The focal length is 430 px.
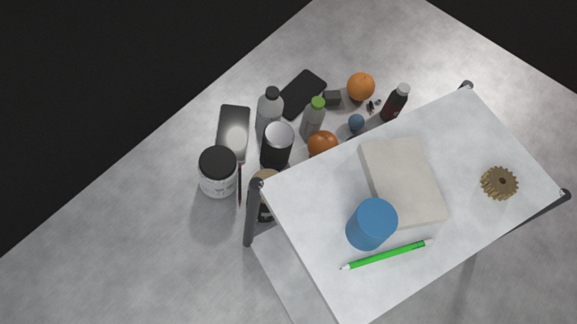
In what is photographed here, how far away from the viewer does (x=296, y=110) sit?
1061mm

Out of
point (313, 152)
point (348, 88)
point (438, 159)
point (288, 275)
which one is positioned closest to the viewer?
point (438, 159)

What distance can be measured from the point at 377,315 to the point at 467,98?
0.427 metres

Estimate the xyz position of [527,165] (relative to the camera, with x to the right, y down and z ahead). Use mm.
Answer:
(399, 6, 721)

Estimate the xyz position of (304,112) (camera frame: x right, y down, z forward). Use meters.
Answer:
(0.037, -0.110, 0.965)

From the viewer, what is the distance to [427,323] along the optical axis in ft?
2.850

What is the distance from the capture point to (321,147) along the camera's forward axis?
0.959 metres

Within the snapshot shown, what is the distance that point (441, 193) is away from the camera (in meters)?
0.674

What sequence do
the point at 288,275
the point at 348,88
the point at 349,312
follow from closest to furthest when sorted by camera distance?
the point at 349,312 → the point at 288,275 → the point at 348,88

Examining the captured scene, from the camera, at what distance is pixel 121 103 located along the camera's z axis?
1.972 metres

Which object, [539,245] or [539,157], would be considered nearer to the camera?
[539,245]

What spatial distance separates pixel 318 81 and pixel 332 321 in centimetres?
58.7

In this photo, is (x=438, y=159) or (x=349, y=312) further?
(x=438, y=159)

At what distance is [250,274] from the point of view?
34.17 inches

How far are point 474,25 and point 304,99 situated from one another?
1909mm

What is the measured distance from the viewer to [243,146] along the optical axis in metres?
0.994

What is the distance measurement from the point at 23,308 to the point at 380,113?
0.871m

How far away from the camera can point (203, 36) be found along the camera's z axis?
2.221 meters

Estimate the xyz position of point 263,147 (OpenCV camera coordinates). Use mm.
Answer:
(-52, -31, 910)

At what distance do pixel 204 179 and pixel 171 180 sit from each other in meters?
0.115

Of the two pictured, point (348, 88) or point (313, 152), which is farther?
point (348, 88)

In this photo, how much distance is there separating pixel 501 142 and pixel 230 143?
560 millimetres

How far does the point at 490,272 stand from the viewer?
0.937 meters
